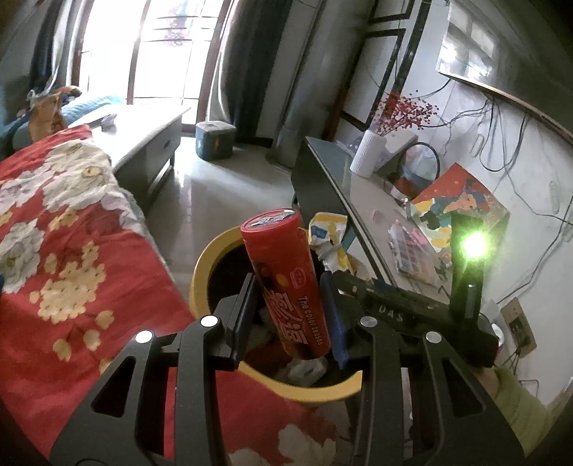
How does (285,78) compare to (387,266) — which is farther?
(285,78)

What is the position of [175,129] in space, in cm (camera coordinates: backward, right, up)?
(-110.1, -66.0, 58.4)

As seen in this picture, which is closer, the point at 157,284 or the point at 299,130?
the point at 157,284

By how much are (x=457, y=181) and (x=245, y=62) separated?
156.6 centimetres

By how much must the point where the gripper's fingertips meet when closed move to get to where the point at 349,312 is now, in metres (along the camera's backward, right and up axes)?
(0.049, 0.026, 0.001)

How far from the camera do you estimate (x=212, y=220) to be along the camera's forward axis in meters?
1.088

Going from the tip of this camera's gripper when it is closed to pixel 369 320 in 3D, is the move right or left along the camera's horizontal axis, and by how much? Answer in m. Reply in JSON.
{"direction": "right", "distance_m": 0.032}

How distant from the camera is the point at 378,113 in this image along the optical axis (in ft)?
3.730

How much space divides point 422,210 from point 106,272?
2.806 ft

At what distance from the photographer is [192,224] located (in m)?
1.027

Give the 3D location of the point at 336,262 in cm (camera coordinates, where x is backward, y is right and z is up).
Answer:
(-22.8, 5.3, -3.6)

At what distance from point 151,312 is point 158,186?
113.0 cm

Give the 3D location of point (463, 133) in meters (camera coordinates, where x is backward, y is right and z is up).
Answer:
(-0.576, 0.675, 0.360)

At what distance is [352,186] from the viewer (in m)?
0.770

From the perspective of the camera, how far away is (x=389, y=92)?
1008mm

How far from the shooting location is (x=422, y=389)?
0.047m

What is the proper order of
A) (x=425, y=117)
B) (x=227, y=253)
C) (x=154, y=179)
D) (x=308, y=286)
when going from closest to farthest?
(x=308, y=286), (x=227, y=253), (x=425, y=117), (x=154, y=179)

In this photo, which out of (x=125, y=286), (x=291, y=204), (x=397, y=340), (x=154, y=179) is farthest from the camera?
(x=291, y=204)

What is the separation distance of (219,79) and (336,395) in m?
1.866

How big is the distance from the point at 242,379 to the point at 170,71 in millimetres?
2351

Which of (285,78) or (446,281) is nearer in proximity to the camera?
(446,281)

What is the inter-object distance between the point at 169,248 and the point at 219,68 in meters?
1.396

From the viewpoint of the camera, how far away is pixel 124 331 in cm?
11.7

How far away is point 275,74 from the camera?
149.4 centimetres

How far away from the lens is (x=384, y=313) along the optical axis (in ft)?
0.458

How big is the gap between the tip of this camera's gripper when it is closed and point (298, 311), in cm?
3.0

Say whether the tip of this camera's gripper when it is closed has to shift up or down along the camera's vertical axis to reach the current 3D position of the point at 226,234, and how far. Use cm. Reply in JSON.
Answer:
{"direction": "up", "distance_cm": 2.6}
